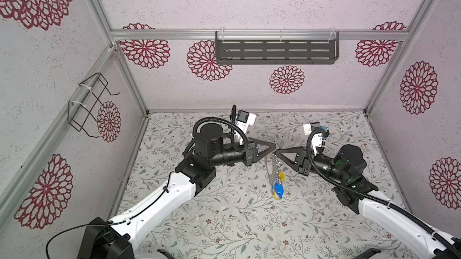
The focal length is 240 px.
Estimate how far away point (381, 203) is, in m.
0.542
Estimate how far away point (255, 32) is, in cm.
93.3
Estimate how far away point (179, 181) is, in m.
0.540
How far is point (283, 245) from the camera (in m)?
0.824
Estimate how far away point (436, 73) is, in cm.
84.9
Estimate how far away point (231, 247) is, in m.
0.823
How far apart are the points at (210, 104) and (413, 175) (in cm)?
97.3
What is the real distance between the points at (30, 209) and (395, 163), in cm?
133.6
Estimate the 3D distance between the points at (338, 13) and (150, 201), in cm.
91.5
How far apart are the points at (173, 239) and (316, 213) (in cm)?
53.1
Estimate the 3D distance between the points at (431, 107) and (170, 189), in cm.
96.0
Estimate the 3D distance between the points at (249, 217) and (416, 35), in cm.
96.2
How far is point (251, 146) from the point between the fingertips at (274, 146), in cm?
9.6
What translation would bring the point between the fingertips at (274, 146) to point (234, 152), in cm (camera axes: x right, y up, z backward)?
-11.2, -1.3, 5.5
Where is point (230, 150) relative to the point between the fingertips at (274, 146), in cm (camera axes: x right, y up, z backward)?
-12.4, -0.8, 5.6
